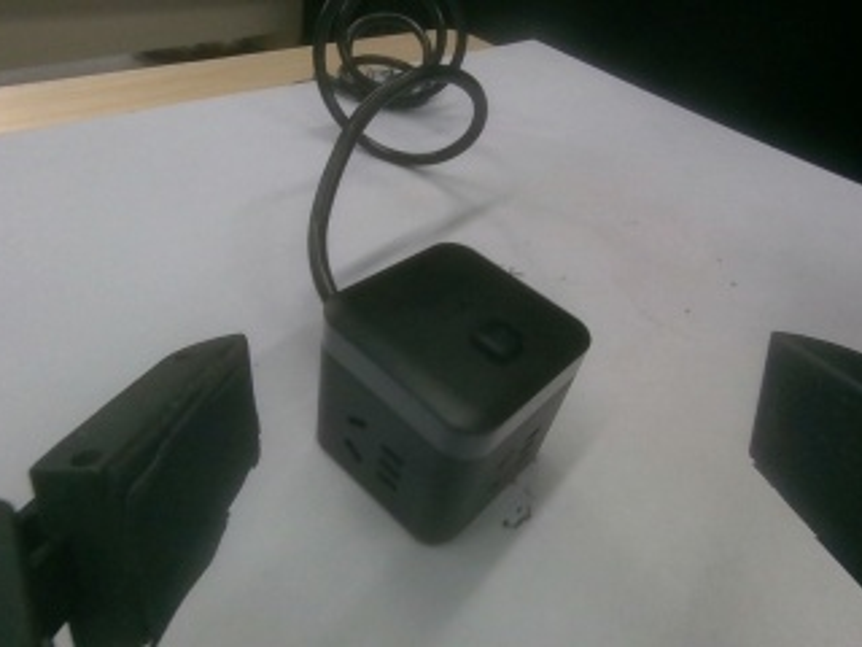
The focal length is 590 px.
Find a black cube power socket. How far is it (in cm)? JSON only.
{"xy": [453, 354], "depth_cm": 15.1}
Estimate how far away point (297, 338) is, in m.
0.224
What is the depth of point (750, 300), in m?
0.303
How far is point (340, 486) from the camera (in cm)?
18.1
